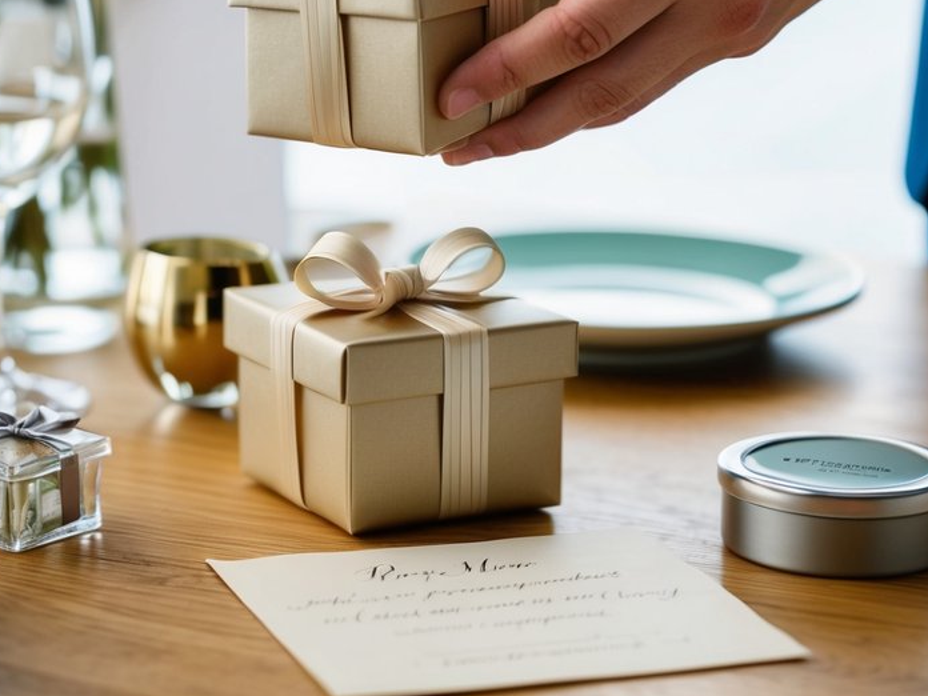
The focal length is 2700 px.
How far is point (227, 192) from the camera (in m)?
1.125
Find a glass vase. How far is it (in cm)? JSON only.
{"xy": [87, 180], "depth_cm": 112.4}
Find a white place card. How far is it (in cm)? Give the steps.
Pixel: (500, 612)
Endpoints: (252, 612), (802, 651)
Apparent size = sqrt((802 - 252)**2 + (651 - 612)**2) = 551 px
True size ~ 15.9 cm
Distance = focal length * true size / apparent size = 2700 * 15.9 / 551 = 77.9 cm
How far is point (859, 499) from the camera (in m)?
0.808
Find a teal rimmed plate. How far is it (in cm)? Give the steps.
Pixel: (672, 290)
Endpoints: (507, 283), (854, 296)
Apparent size = sqrt((854 - 507)**2 + (296 - 283)**2) = 347 px
True size ~ 14.1 cm
Distance = focal length * true size / apparent size = 2700 * 14.1 / 347 = 109.7 cm
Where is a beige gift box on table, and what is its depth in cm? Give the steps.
Pixel: (400, 390)
Endpoints: (242, 371), (559, 410)
Apparent size = sqrt((559 - 242)**2 + (410 - 371)**2) = 319 px
True size ~ 10.0 cm
Distance = focal length * true size / apparent size = 2700 * 10.0 / 319 = 84.6 cm
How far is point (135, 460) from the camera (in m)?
0.915
